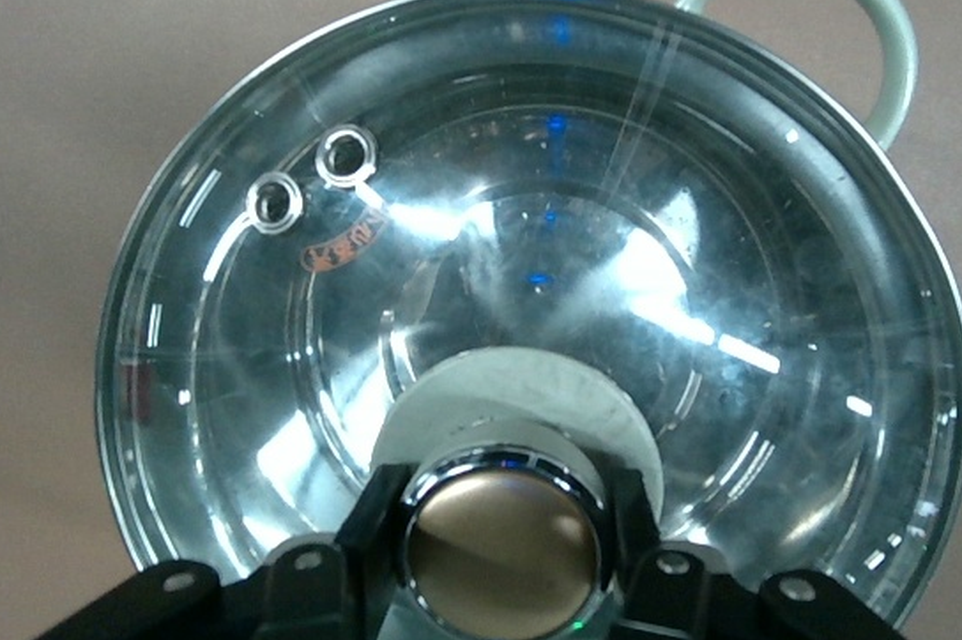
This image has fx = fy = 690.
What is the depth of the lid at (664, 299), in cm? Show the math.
Real size ~ 21.5 cm
Opposite edges: (117, 266), (961, 317)
Size in the image = sqrt((961 - 117)**2 + (317 - 266)**2) = 846 px
Depth = focal length * real size / size in the image = 690 * 21.5 / 846 = 17.5 cm
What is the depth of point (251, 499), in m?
0.20
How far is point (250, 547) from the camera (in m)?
0.20
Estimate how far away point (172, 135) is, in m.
0.31
